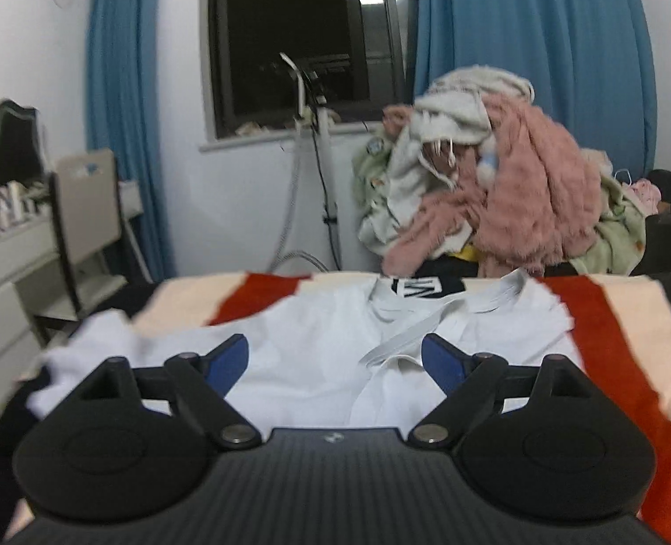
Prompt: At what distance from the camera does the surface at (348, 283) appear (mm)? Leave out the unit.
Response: 419

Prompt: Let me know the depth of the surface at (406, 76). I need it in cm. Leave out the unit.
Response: 132.6

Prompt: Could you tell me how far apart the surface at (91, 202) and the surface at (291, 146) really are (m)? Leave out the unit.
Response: 0.900

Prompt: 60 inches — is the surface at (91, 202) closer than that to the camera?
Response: Yes.

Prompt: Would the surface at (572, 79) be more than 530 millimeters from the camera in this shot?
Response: Yes.

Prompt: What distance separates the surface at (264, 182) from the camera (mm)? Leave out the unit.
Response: 1500

